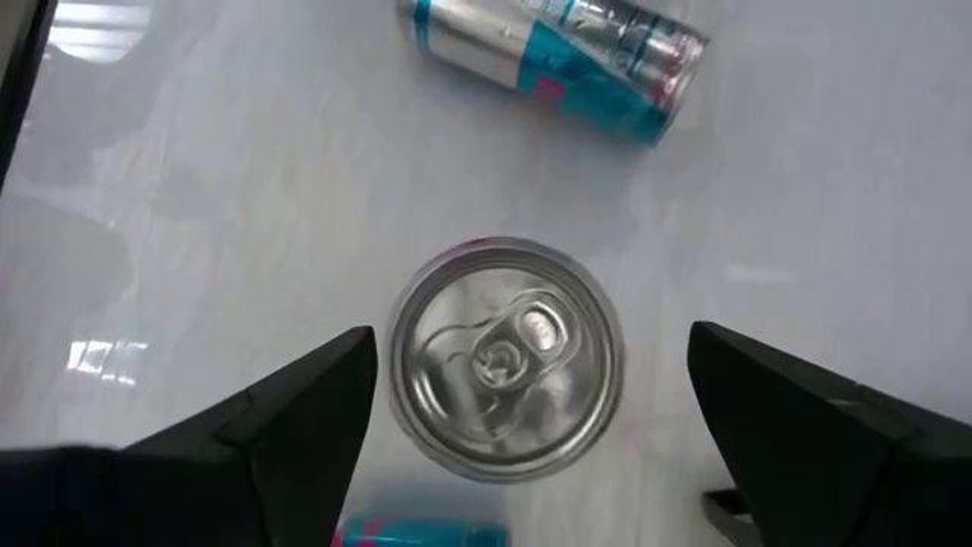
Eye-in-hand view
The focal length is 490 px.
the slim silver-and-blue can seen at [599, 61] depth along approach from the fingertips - 13 centimetres
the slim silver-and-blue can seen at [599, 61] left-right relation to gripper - right
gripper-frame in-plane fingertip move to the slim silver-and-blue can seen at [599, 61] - 4 centimetres to the right / 7 centimetres up
